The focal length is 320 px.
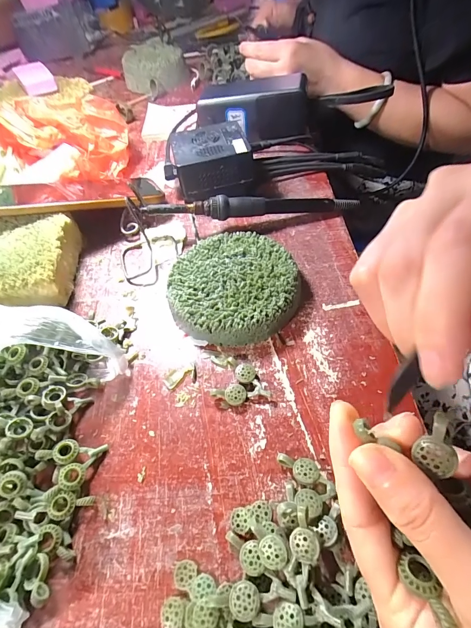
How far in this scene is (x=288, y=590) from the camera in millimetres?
146

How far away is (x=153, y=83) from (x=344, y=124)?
1.027 feet

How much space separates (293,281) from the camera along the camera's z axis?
0.793 feet

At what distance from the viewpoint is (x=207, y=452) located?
195mm

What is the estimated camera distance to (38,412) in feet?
0.696

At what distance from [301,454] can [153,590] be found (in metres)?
0.101

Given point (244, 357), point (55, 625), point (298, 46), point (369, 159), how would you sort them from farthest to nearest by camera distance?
point (298, 46), point (369, 159), point (244, 357), point (55, 625)

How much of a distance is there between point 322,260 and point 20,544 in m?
0.276

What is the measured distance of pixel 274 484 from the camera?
0.180m

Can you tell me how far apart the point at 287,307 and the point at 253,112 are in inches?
10.90

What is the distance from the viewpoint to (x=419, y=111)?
443 mm

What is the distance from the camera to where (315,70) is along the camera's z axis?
0.427 metres

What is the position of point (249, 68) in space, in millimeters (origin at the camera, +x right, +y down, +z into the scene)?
(20, -342, 442)

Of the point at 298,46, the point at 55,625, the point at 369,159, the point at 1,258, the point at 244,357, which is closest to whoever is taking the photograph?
the point at 55,625

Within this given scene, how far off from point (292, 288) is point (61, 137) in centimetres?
33.0

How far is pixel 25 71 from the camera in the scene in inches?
18.66

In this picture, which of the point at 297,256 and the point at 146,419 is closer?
the point at 146,419

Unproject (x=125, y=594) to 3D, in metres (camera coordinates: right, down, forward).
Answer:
(-0.055, 0.140, 0.159)

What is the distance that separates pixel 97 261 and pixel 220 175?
5.79 inches

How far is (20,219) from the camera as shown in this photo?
0.936 feet

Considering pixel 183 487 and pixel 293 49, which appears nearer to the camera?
pixel 183 487

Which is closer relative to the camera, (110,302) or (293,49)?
(110,302)

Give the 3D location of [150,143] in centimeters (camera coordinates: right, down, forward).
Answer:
(-11.9, -23.7, 44.3)
